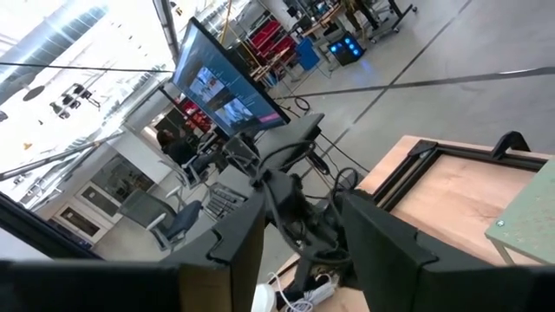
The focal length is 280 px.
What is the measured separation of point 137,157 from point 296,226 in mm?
4609

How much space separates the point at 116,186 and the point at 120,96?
4.555 feet

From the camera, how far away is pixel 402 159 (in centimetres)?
82.5

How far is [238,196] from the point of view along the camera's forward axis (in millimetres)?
1239

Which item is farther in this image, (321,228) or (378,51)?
(378,51)

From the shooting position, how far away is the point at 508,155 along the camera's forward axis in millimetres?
585

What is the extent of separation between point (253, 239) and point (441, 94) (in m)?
2.935

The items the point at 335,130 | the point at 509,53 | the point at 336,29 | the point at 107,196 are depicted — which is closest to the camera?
the point at 509,53

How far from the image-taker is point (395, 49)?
409.0 cm

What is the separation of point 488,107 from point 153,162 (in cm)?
432.3

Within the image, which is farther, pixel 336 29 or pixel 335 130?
pixel 336 29

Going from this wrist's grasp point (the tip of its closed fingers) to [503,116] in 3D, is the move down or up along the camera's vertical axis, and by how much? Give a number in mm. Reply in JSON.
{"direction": "up", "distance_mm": 299}

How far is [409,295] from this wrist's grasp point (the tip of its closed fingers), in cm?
5.2

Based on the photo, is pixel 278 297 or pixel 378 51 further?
pixel 378 51

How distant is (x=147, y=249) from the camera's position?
421.4 centimetres

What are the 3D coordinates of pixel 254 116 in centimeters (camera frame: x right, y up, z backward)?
(-9.1, 15.8, -107.3)

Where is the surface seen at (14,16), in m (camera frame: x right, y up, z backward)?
(-2.569, 1.384, -2.750)

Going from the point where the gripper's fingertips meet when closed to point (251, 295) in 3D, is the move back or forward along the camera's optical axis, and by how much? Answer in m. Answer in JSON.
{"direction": "back", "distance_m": 0.027}

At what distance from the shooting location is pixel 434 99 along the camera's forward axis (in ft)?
8.403

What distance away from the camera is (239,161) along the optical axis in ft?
1.870

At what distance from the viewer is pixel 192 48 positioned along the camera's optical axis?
937 millimetres

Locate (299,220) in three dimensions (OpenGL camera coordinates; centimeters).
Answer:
(3.1, -9.1, -41.4)

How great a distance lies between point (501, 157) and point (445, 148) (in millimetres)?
142

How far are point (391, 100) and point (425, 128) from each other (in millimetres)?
840

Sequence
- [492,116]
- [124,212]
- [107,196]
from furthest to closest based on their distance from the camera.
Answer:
1. [107,196]
2. [124,212]
3. [492,116]

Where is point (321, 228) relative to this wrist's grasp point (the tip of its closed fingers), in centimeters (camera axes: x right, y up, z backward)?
(4.9, -8.0, -28.8)

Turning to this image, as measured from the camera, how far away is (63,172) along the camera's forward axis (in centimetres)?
397.4
